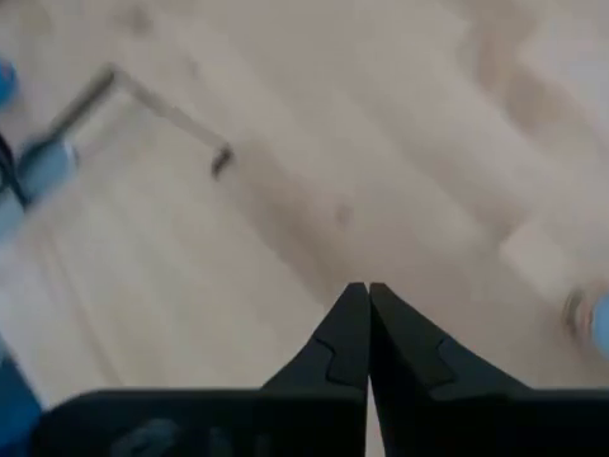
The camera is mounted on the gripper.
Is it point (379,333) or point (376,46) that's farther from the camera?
Point (376,46)
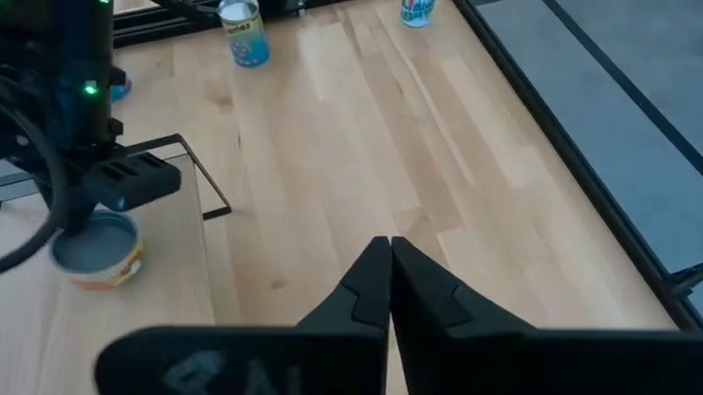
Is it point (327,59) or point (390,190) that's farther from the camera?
Point (327,59)
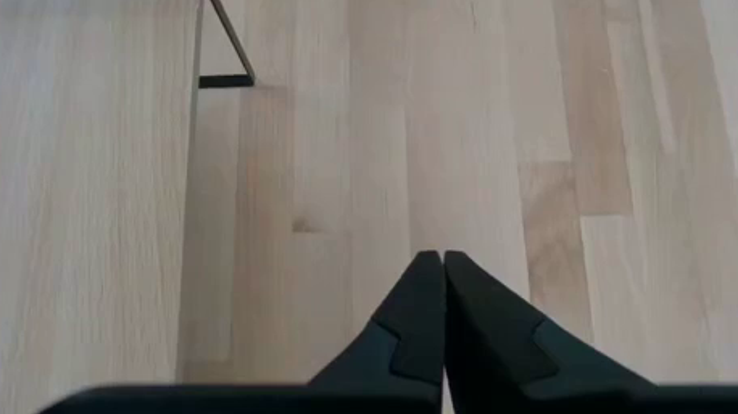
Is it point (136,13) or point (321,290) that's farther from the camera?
Point (321,290)
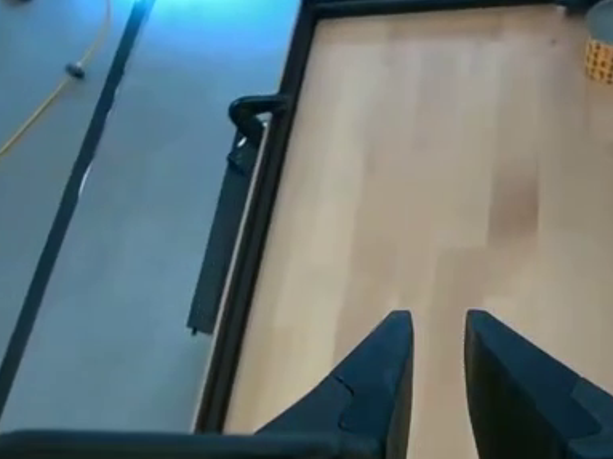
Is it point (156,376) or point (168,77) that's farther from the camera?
Point (168,77)
